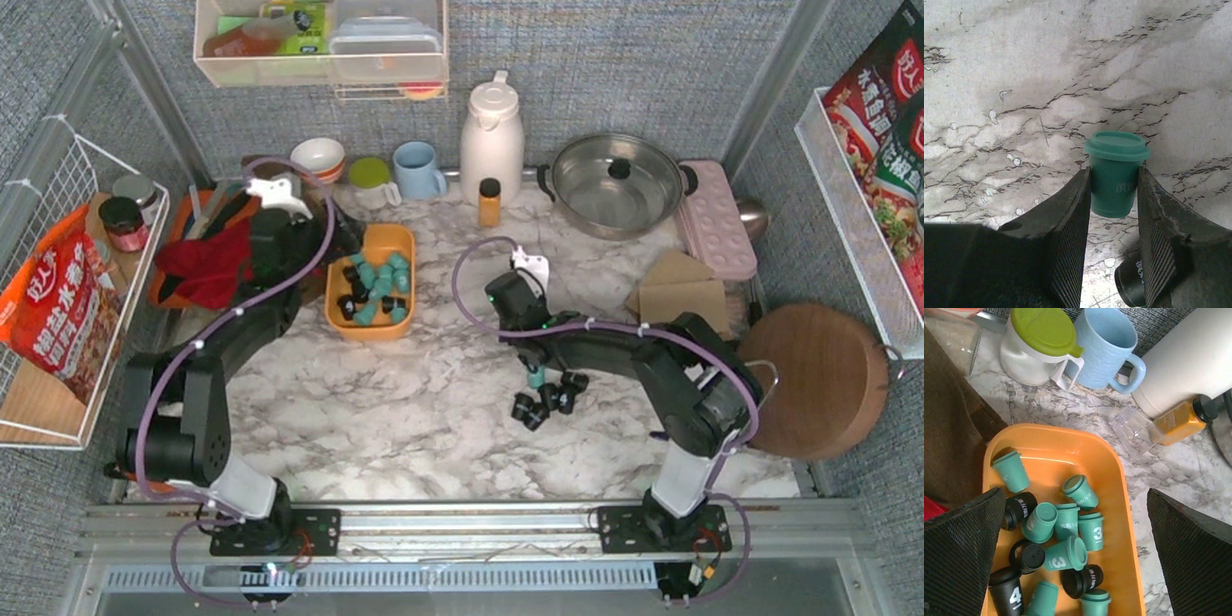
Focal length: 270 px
What's the depth to the black capsule at pixel (1129, 289)? Tell me briefly.
Answer:
15.1 cm.
How far are the pincers' tips from the teal capsule at pixel (1115, 170)? Tell me briefly.
Answer:
I estimate 1.4 cm.
The black capsule at pixel (1129, 289) on the left side of the tool? True or false?
Answer:
false
